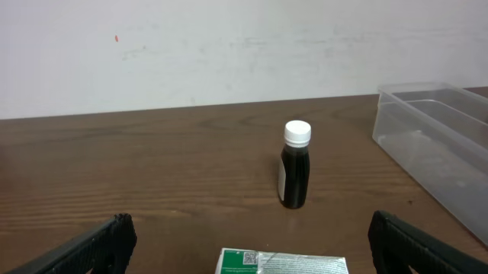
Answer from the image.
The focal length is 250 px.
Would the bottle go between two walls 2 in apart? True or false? true
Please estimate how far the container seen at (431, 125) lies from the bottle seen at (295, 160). 7.3 in
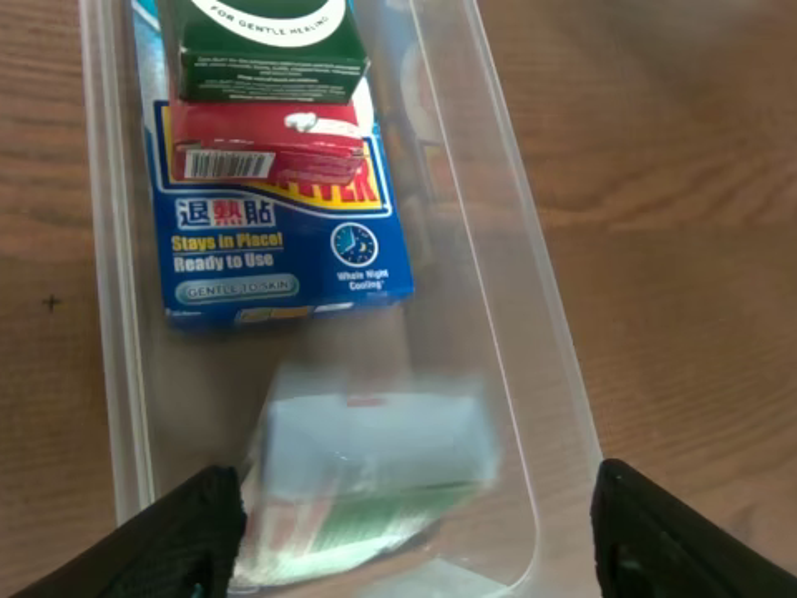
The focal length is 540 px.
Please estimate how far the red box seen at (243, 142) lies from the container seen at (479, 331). 5.9 in
